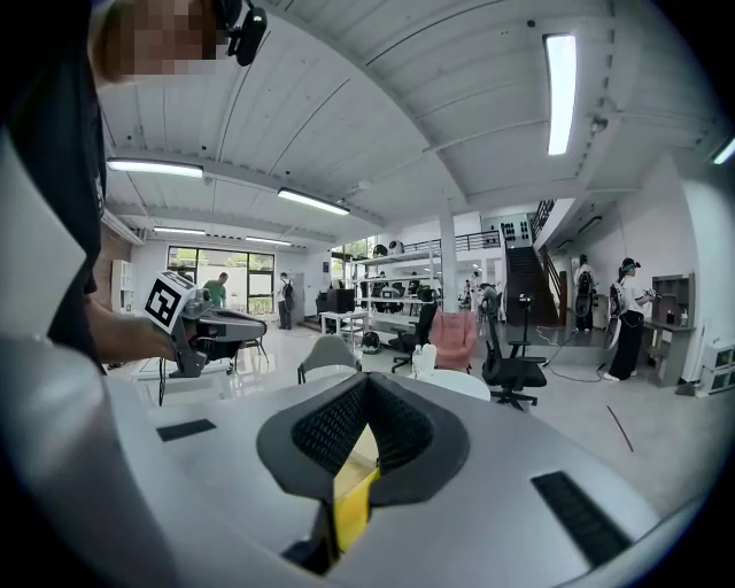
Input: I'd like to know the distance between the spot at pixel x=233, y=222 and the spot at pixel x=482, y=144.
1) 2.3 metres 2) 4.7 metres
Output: 2) 4.7 metres
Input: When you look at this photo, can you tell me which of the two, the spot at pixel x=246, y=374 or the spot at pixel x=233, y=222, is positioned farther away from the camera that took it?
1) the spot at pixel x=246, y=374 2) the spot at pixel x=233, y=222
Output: 2) the spot at pixel x=233, y=222
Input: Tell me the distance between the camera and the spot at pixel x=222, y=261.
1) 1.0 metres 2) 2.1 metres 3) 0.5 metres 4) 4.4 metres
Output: 4) 4.4 metres
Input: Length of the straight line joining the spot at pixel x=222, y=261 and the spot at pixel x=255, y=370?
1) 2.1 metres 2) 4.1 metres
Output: 2) 4.1 metres
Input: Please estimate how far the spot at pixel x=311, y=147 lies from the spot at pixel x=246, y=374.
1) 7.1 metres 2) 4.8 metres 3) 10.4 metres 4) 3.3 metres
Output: 4) 3.3 metres
